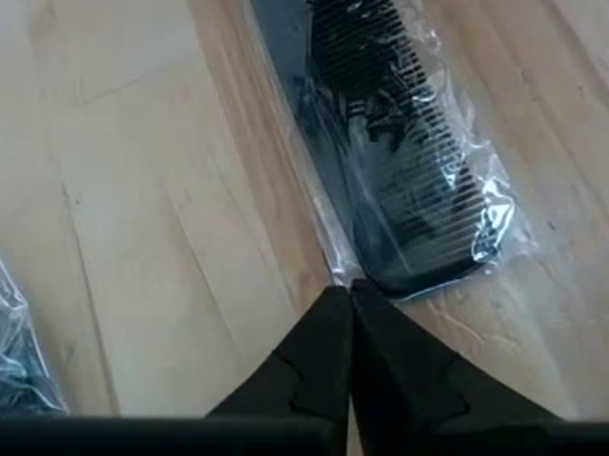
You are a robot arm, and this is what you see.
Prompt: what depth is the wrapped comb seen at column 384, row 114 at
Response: Approximately 89 millimeters

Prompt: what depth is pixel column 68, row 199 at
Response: Approximately 99 millimeters

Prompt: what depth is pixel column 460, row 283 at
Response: Approximately 83 millimeters

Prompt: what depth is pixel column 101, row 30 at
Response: Approximately 101 millimeters

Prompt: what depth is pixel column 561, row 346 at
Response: Approximately 78 millimeters

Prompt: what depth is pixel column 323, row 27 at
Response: Approximately 93 millimeters

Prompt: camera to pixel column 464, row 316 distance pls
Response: Approximately 82 millimeters

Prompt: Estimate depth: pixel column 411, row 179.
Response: Approximately 86 millimeters

